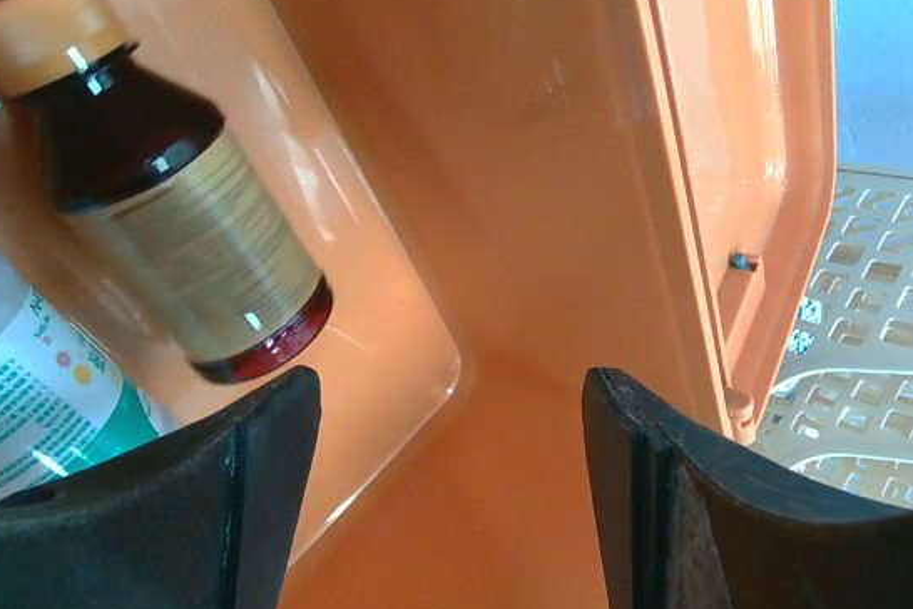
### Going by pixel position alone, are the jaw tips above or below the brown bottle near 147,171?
below

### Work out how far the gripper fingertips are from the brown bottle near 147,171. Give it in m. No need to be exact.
0.08

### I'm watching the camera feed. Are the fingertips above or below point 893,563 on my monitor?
above

